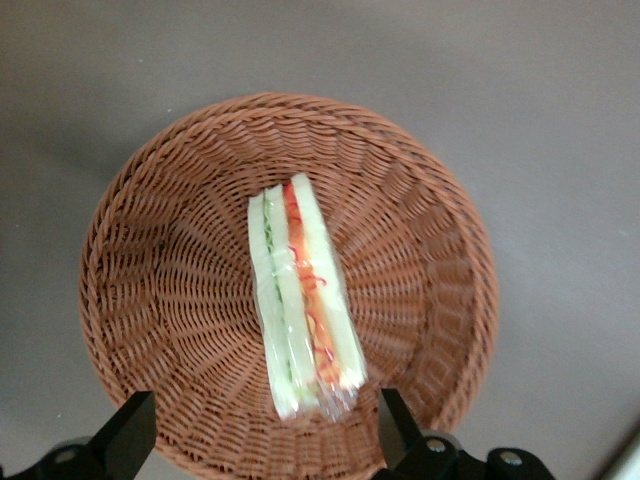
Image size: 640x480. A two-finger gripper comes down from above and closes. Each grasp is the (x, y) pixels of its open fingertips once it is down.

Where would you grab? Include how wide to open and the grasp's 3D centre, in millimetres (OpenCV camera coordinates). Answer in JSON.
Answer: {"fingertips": [[239, 308], [357, 273]], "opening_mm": 74, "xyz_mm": [-15, 27, 230]}

